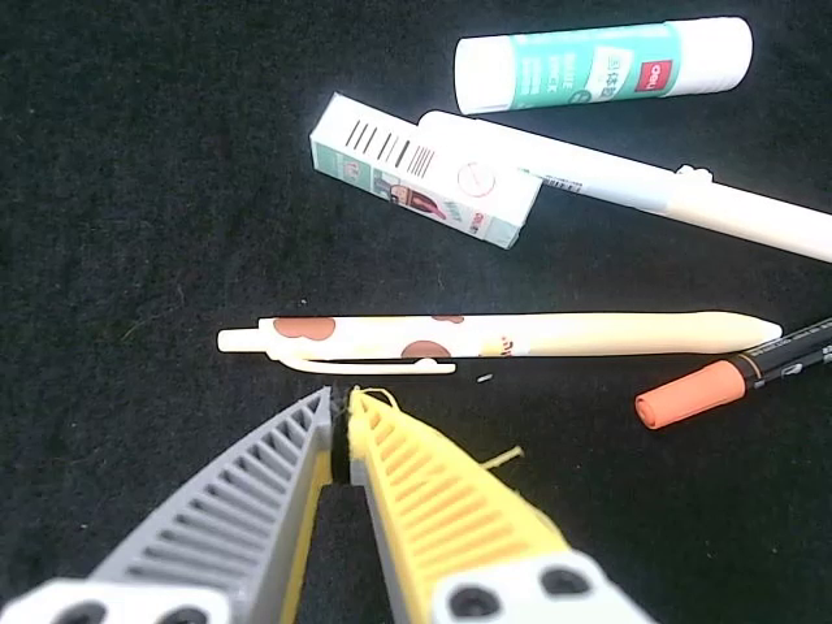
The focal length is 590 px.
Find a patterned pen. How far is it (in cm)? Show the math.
Location: (520, 336)
Opposite edges: (217, 347), (777, 339)
Apparent span = sqrt((777 - 217)**2 + (347 - 339)**2) = 560 px
Actual span ~ 15.1 cm
Distance = focal length * actual span / apparent span = 590 * 15.1 / 560 = 15.9 cm
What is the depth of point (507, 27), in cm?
19.0
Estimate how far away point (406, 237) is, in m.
0.171
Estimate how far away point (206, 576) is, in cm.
7.8
